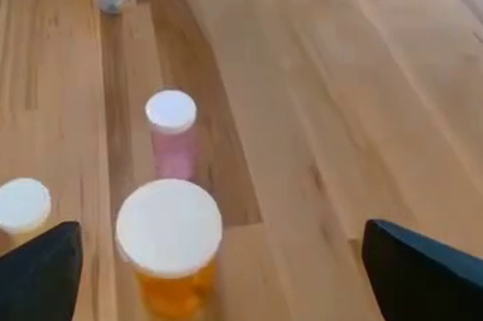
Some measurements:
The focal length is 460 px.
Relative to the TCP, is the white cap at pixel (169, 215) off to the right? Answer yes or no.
no
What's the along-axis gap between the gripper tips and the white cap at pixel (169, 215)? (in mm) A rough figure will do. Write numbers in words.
seventy-eight millimetres
